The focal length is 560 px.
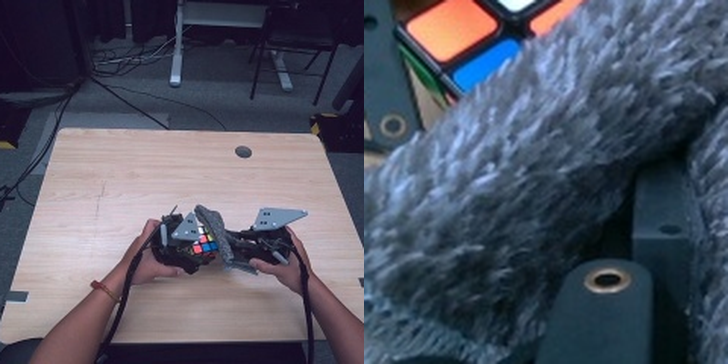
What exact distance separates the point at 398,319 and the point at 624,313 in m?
0.04

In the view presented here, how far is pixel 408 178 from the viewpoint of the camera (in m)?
0.08

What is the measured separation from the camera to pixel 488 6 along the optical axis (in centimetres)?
12.3

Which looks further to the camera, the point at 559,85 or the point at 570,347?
the point at 559,85

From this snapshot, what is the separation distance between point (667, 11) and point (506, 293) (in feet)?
0.16

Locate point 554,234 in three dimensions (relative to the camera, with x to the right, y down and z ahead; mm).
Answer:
(2, 8, 87)

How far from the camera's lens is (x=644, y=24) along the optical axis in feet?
0.26

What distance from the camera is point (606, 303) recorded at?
65 mm

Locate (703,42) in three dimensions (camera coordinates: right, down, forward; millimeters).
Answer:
(24, -21, 81)

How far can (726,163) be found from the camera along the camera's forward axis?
0.08 meters

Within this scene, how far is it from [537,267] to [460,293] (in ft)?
0.04

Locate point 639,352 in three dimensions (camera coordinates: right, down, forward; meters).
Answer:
(0.010, 0.017, 0.057)

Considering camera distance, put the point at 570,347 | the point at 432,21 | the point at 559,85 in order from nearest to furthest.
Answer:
the point at 570,347, the point at 559,85, the point at 432,21

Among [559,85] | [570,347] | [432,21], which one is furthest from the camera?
[432,21]

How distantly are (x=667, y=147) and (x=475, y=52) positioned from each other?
0.169ft

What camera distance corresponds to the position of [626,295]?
6.5 cm

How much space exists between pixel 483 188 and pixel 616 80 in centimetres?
2.4

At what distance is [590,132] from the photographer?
8.2cm

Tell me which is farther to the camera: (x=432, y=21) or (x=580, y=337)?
(x=432, y=21)

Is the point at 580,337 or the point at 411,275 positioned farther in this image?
the point at 411,275

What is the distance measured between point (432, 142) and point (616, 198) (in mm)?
29

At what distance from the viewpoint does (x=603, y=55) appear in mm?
80

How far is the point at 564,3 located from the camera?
12.4 cm
